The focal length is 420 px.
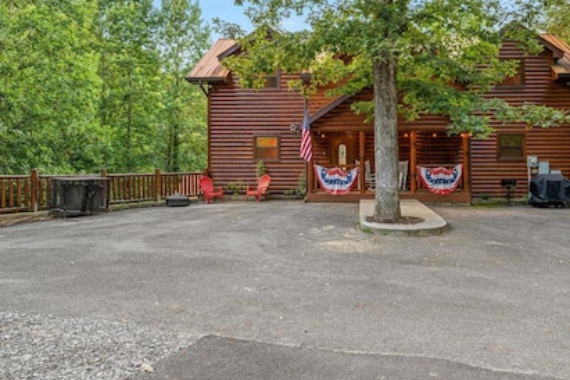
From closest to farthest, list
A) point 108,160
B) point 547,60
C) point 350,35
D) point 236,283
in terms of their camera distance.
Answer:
point 236,283
point 350,35
point 547,60
point 108,160

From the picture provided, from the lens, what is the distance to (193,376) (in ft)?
9.37

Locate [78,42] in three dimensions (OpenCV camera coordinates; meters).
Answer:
(-8.81, -6.46, 19.41)

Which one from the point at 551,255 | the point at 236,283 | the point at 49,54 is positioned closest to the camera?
the point at 236,283

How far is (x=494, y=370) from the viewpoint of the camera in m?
2.73

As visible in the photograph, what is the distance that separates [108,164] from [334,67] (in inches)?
632

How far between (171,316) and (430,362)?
7.53 ft

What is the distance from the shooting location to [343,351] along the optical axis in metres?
3.15

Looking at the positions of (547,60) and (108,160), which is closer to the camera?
(547,60)

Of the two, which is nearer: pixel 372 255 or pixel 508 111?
pixel 372 255

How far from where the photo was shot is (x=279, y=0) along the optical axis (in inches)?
372

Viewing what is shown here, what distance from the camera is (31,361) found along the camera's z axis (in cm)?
317

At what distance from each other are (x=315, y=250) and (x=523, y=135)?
11540 millimetres

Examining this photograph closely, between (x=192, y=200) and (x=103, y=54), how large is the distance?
13302 millimetres

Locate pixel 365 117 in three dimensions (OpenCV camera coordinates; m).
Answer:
(2.66, -2.39, 13.49)

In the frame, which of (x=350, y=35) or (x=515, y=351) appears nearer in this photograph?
(x=515, y=351)

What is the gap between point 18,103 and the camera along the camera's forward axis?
15593 millimetres

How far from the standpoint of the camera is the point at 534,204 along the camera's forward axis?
12.9 meters

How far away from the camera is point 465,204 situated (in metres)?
13.0

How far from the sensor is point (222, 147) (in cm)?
1643

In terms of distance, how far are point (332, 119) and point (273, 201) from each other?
11.5 feet

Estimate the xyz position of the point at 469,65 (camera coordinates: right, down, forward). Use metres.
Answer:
(4.35, -2.93, 9.36)

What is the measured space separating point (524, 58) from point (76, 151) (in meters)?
18.4
